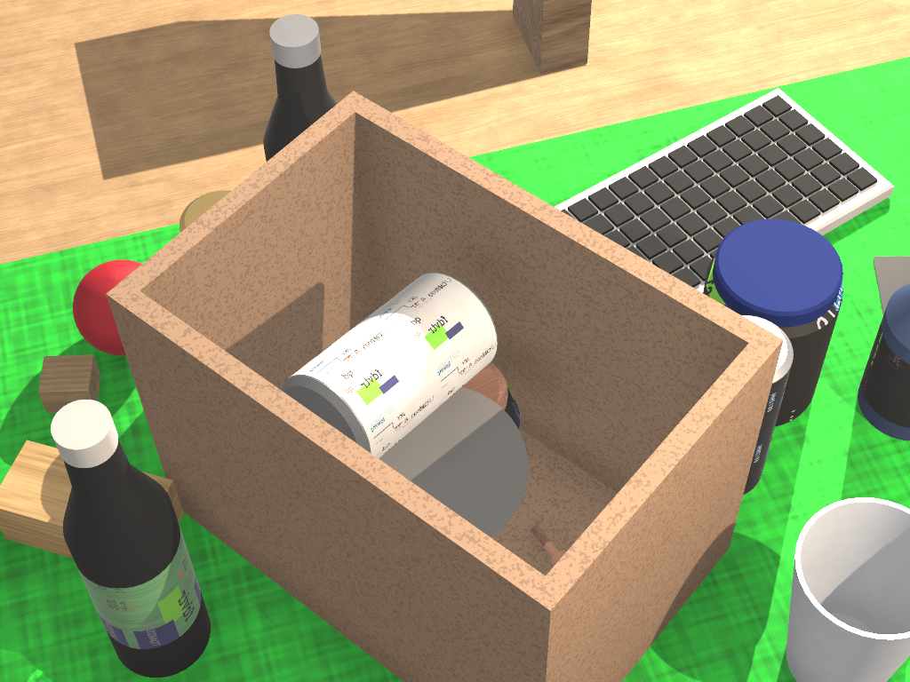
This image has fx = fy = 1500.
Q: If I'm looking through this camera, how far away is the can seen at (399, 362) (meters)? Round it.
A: 0.82
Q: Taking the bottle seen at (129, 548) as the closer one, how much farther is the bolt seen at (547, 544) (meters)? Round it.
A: 0.15
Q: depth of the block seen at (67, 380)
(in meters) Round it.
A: 1.01
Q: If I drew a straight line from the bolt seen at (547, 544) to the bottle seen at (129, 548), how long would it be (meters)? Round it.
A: 0.28
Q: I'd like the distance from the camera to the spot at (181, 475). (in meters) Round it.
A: 0.93
